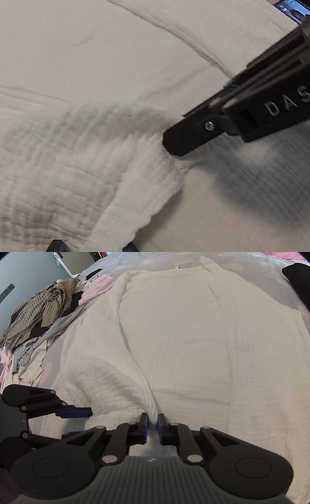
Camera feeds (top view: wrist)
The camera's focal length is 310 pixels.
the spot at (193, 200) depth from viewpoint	183 millimetres
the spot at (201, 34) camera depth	274 millimetres
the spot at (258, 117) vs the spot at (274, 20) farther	the spot at (274, 20)
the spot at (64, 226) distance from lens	140 millimetres
